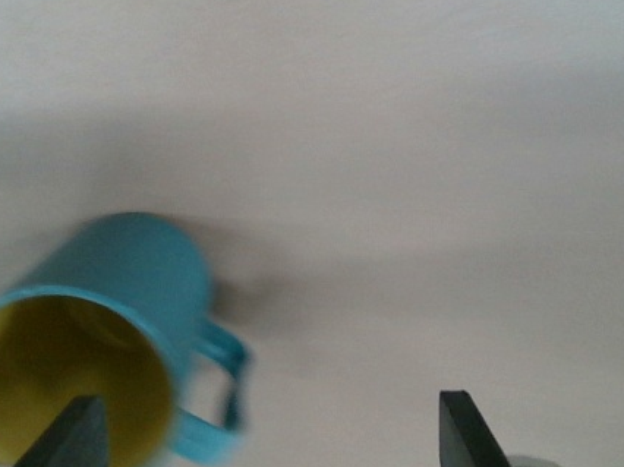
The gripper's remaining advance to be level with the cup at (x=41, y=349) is 7.6 cm.
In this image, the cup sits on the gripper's left.
